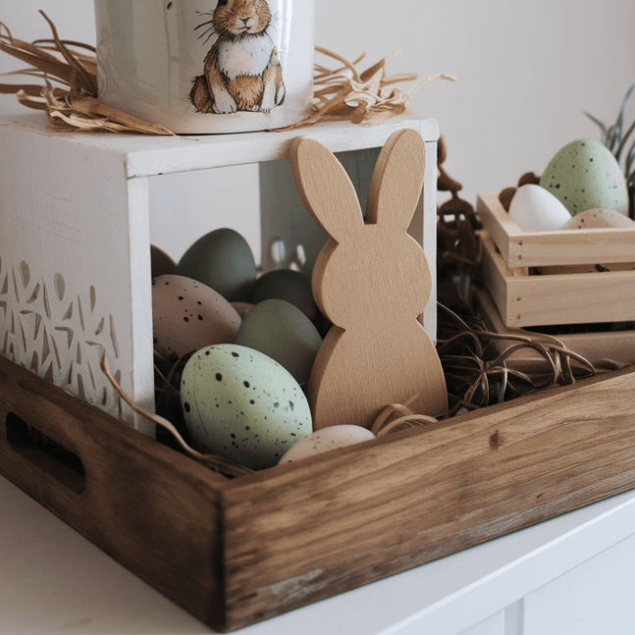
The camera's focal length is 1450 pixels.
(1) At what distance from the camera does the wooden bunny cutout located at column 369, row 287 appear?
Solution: roughly 724 millimeters
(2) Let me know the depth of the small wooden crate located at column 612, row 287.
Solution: roughly 781 millimeters
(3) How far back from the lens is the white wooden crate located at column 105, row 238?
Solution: roughly 693 millimeters
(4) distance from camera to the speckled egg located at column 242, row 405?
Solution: roughly 673 millimeters
